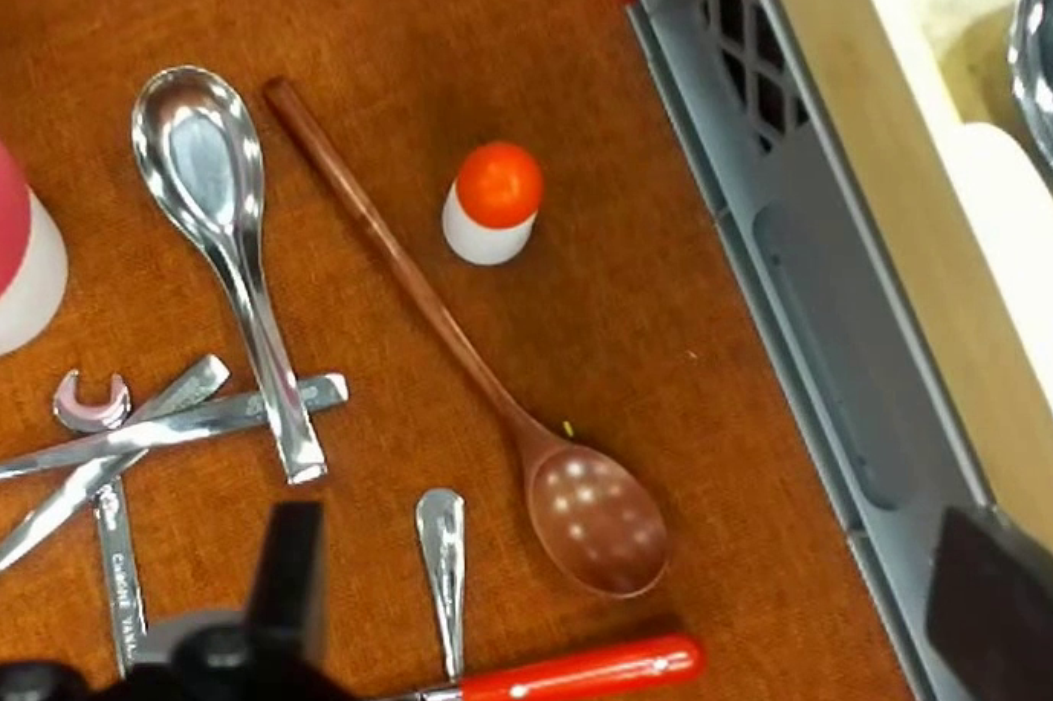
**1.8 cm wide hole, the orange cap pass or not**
No.

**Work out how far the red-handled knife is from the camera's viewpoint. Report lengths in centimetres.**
38.1 cm.

